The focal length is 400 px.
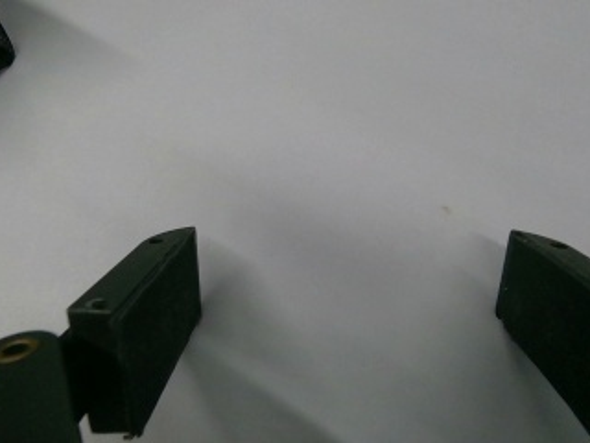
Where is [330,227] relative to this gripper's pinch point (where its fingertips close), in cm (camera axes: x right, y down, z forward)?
(-0.3, -0.5, 0.2)

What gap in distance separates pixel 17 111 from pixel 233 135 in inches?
2.98

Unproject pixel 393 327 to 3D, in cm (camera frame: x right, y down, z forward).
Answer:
(2.5, 2.7, 10.0)

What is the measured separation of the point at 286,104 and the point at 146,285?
0.089 m

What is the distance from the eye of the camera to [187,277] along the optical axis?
0.083 meters

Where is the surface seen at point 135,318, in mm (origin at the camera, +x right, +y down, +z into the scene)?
(-25, 15, 63)

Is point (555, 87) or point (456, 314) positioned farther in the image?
point (555, 87)

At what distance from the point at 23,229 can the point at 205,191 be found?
2.06 inches

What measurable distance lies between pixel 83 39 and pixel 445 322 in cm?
16.4

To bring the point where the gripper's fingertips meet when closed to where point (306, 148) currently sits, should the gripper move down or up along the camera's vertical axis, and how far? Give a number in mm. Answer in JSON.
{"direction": "up", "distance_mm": 30}

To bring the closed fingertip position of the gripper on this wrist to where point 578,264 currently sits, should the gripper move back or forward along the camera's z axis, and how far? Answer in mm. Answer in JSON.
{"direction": "back", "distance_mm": 43}

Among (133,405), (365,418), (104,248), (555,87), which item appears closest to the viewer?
(133,405)

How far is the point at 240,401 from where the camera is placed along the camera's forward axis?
9.3 centimetres

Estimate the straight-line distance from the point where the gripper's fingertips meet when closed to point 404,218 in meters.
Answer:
0.020

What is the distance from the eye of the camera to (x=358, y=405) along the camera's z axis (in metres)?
0.092

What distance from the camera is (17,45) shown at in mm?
157

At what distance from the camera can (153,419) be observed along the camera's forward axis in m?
0.092

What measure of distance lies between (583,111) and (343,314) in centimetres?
10.9

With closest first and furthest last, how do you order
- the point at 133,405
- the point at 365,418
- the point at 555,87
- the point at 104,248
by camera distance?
the point at 133,405, the point at 365,418, the point at 104,248, the point at 555,87

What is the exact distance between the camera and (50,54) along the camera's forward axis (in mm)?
153

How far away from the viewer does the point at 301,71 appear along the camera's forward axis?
14.5 cm

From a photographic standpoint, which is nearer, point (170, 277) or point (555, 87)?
point (170, 277)

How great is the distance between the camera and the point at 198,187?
0.399 feet

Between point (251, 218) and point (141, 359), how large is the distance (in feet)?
0.188

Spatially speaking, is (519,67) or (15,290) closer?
(15,290)

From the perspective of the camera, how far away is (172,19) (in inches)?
6.38

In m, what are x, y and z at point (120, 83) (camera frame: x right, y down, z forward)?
(-0.062, -0.049, 0.144)
